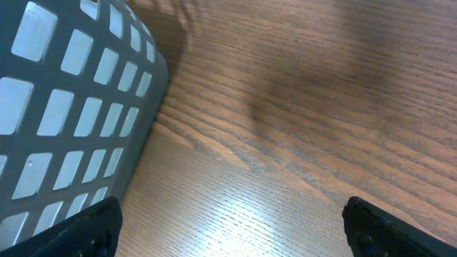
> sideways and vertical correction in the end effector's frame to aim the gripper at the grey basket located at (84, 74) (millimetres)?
left 77mm, up 44mm
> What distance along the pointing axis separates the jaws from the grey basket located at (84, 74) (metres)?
0.05m
